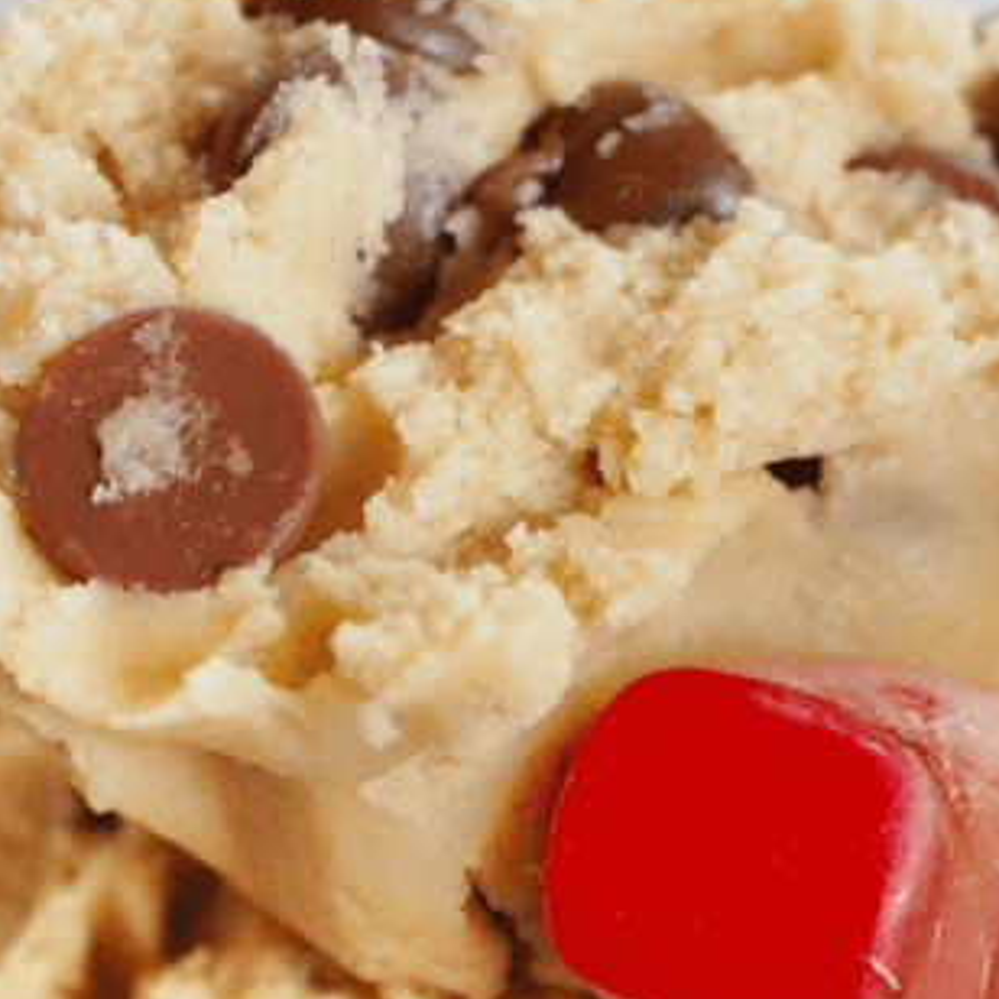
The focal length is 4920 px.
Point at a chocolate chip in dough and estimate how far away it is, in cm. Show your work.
Location: (591, 183)
Edges: (433, 290), (715, 128)
Apparent size = √((715 − 433)² + (290 − 128)²) = 325 px
True size ≈ 1.3 cm
Distance = focal length × true size ÷ apparent size = 4920 × 1.3 ÷ 325 = 19.7 cm
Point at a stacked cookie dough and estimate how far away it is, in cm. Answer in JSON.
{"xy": [439, 553], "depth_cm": 18.7}
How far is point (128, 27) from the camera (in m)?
0.201
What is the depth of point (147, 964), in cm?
21.0
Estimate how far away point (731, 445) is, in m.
0.187
